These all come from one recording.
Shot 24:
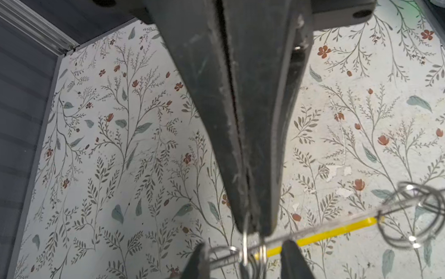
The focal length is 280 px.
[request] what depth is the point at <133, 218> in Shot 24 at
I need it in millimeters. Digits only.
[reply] 451
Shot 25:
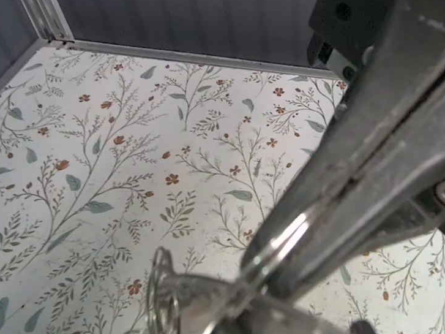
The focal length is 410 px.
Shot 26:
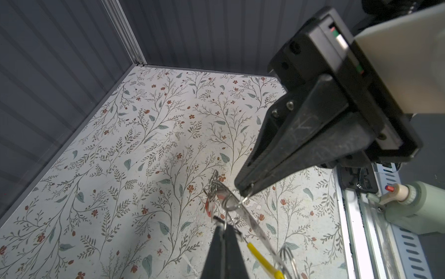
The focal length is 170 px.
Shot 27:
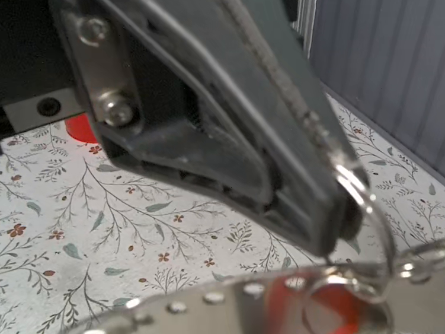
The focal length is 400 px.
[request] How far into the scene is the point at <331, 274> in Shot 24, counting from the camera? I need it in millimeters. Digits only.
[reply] 313
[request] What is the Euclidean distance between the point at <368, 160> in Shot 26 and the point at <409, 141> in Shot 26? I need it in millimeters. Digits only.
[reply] 23
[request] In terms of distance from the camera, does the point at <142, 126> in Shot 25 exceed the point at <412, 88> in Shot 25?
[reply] Yes.
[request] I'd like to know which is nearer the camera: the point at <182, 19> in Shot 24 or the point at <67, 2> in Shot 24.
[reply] point at <182, 19> in Shot 24
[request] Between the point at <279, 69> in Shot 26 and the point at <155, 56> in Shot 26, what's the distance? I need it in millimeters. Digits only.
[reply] 729
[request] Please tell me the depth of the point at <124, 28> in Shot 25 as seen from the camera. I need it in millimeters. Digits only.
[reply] 763
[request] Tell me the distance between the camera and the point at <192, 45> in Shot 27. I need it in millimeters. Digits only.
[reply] 69
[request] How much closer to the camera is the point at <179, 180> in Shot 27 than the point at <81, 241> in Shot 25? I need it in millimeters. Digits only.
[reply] 411
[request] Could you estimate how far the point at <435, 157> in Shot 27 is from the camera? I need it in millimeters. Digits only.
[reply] 663
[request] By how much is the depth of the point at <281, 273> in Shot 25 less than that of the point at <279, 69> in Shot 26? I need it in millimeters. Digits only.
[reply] 58
